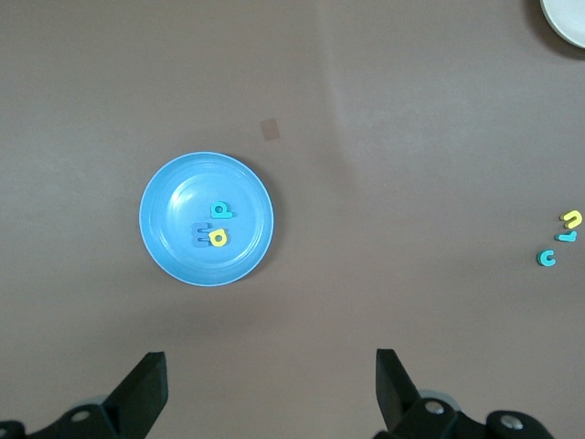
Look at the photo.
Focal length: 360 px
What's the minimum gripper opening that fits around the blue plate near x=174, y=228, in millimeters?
It's about 198mm across.
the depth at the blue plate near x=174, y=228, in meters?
Its depth is about 0.538m.
